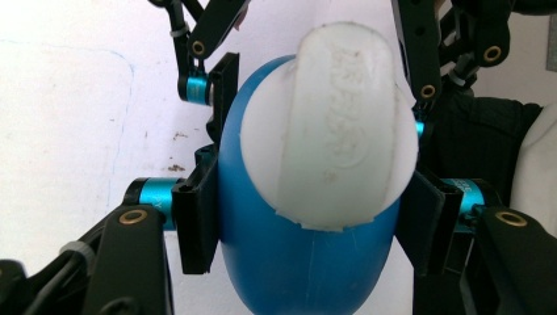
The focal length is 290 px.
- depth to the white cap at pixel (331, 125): 6 centimeters
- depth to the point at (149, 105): 29 centimeters
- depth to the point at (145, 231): 6 centimeters
